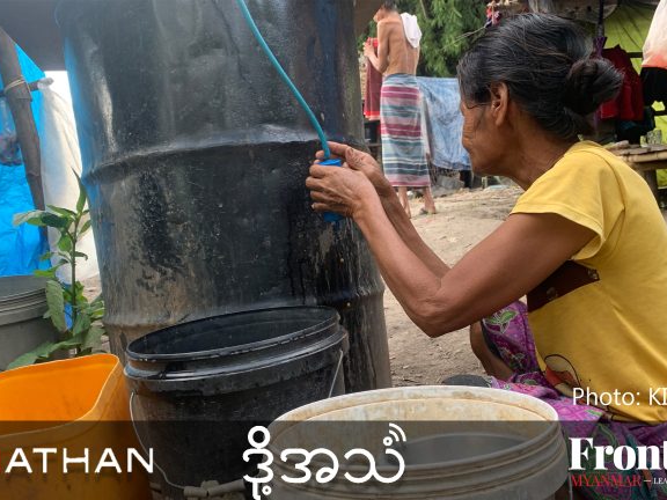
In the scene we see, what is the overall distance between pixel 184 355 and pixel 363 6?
2114mm

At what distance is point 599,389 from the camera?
1.44 m

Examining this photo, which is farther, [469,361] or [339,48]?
[469,361]

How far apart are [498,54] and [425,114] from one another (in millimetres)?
7926

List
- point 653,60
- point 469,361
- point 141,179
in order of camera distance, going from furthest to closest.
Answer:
point 653,60 → point 469,361 → point 141,179

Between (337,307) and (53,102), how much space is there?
9.95 feet

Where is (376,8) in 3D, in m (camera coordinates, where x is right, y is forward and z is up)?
(0.20, 2.85, 1.12)

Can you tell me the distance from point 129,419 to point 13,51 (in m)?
2.86

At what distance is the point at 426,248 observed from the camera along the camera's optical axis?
1830 mm

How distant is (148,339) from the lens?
1.48 metres

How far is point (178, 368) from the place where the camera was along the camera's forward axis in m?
1.25

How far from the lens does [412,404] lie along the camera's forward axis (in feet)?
3.97

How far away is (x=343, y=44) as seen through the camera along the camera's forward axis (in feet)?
6.83

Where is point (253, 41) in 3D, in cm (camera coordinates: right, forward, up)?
(-24, 179, 61)

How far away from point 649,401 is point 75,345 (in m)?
2.23

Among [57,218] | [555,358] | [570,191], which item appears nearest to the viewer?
[570,191]

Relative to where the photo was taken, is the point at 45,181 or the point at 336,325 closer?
the point at 336,325

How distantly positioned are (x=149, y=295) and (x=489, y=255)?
104cm

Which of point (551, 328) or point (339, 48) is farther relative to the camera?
point (339, 48)

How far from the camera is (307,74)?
6.25 feet

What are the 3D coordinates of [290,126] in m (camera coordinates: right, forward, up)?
(-0.13, 1.84, 0.37)

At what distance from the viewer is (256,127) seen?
1.79 m

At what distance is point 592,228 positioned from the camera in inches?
49.8
